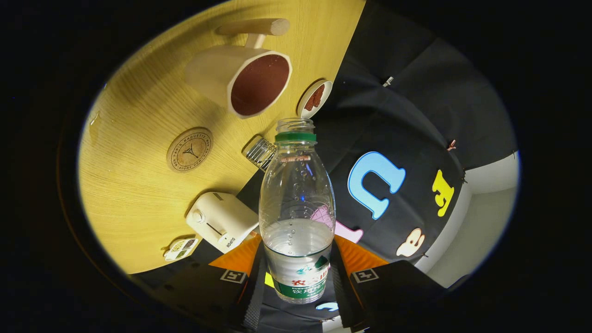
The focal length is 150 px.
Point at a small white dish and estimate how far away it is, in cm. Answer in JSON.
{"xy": [305, 114], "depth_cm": 55.6}
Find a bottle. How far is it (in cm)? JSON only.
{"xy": [297, 199], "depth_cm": 9.7}
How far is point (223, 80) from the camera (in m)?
0.078
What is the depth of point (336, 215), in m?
0.653
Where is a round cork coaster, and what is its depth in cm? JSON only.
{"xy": [190, 148], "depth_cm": 20.5}
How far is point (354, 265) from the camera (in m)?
0.081
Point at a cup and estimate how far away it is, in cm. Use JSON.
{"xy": [218, 77], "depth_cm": 7.8}
